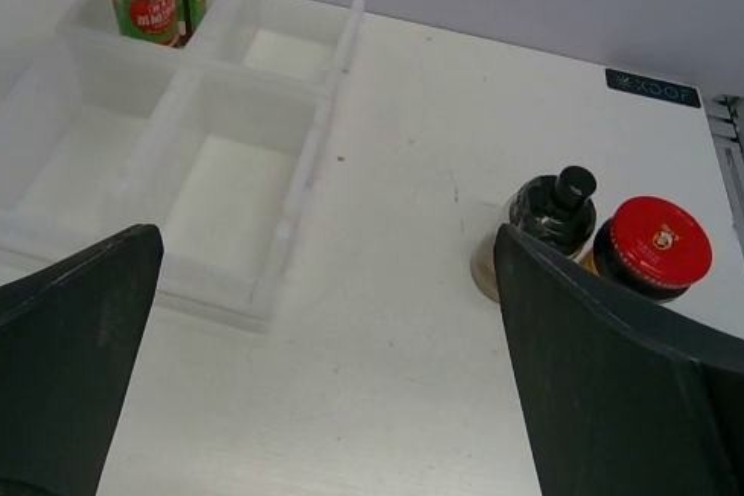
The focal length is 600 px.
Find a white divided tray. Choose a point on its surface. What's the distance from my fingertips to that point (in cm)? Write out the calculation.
Where the fingertips would meet: at (325, 242), depth ≈ 14.9 cm
White divided tray: at (200, 140), depth ≈ 53.5 cm
Forward = object depth - fingertip depth = 53.5 - 14.9 = 38.6 cm
Right of the fingertips ≈ -12.9 cm
Down from the fingertips ≈ -4.8 cm
Total distance = sqrt(forward^2 + right^2 + down^2) = sqrt(38.6^2 + (-12.9)^2 + (-4.8)^2) = 41.0 cm
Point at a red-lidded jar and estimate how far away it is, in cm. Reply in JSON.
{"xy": [651, 250], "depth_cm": 37.8}
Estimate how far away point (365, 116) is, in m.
0.59
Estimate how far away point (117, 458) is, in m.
0.39
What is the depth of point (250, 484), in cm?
39.0
